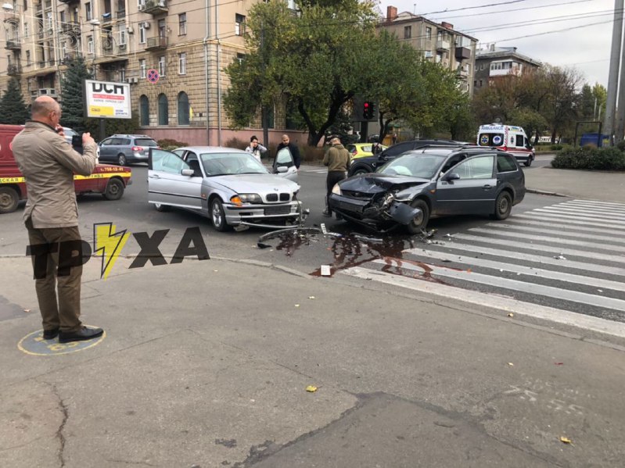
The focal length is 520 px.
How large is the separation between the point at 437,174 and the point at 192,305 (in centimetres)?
674

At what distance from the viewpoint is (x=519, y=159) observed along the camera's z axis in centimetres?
3615

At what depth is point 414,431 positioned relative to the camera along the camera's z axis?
3.25 meters

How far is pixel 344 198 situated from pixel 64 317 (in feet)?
21.9

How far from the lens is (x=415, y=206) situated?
10.2 metres

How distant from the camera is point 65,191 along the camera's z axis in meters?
4.33

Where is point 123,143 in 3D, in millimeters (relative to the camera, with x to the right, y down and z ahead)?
(-10127, -4855, 27648)

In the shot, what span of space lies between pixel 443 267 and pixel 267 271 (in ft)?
8.83

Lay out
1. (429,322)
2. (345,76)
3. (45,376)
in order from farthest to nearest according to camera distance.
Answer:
(345,76), (429,322), (45,376)

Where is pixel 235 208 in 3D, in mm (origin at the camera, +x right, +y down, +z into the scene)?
(-1469, -475, 9798)

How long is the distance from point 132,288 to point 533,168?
30882 millimetres

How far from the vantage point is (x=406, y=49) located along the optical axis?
118 feet

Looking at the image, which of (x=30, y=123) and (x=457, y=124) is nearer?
(x=30, y=123)

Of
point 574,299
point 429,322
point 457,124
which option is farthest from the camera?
point 457,124

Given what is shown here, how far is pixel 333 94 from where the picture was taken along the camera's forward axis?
35999 millimetres

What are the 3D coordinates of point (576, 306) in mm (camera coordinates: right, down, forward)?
(3129, 863, 6131)

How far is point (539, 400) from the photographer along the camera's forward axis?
3729 millimetres

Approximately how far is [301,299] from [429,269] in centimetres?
254

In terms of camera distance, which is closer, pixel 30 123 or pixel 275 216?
pixel 30 123

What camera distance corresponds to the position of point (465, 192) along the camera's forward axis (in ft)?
36.9

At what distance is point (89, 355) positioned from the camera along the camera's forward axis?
14.1 feet

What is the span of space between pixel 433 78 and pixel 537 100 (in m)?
38.1

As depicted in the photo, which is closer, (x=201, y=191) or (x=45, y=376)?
(x=45, y=376)
